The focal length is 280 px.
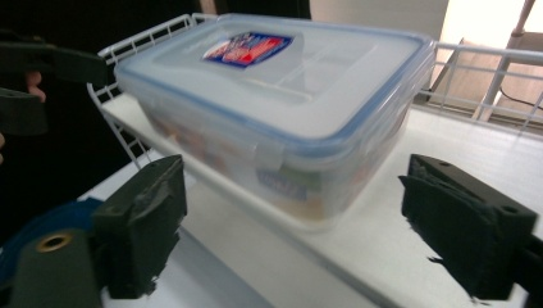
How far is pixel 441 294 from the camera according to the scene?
12.2 centimetres

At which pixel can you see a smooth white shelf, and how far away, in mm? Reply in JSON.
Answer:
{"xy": [384, 250], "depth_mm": 140}

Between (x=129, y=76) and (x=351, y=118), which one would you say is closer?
(x=351, y=118)

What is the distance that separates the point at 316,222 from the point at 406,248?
46 millimetres

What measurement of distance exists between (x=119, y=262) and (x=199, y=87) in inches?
4.57

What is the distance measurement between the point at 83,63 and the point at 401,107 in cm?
24.5

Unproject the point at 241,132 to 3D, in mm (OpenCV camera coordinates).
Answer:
(-14, -10, 130)

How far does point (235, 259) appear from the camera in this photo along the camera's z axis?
0.36m

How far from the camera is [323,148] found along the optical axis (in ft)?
0.36

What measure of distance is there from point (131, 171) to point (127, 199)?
53.3 centimetres

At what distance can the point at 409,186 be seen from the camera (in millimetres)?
93

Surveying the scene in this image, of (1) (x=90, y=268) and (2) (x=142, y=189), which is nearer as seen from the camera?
(1) (x=90, y=268)

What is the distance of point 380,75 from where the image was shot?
0.14m

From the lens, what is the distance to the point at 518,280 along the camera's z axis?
0.07 metres

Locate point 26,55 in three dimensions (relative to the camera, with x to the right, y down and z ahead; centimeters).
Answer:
(-19.1, -7.6, 21.6)

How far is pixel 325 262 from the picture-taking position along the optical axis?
0.471 ft

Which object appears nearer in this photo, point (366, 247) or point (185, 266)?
point (366, 247)

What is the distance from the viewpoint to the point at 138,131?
262 mm
